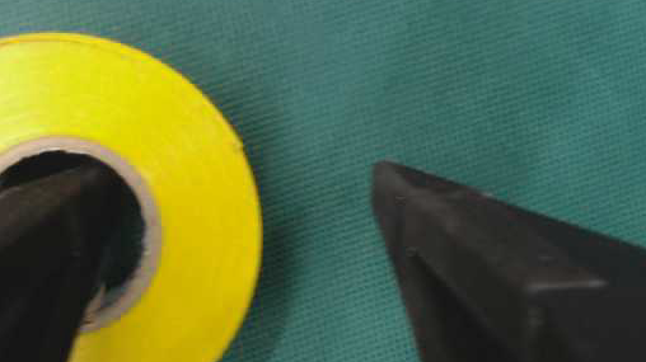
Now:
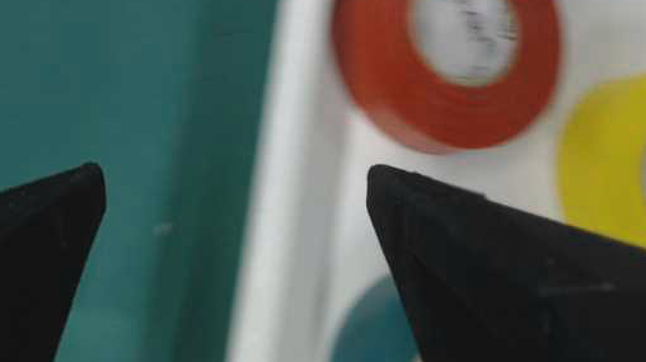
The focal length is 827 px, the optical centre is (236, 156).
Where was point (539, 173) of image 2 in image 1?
out of view
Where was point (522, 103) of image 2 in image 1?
out of view
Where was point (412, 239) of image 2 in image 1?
on the gripper
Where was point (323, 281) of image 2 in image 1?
out of view
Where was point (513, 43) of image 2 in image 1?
out of view
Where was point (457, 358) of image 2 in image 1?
on the gripper
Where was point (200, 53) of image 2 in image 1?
out of view
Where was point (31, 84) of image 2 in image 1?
out of view
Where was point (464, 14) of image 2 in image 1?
out of view
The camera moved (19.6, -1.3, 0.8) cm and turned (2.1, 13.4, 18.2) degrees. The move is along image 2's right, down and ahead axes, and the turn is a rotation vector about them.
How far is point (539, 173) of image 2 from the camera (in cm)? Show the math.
Match in image 1: out of view, so can't triangulate
Depth: about 27.6 cm
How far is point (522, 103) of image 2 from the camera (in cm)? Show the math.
Match in image 1: out of view, so can't triangulate
Depth: about 25.1 cm
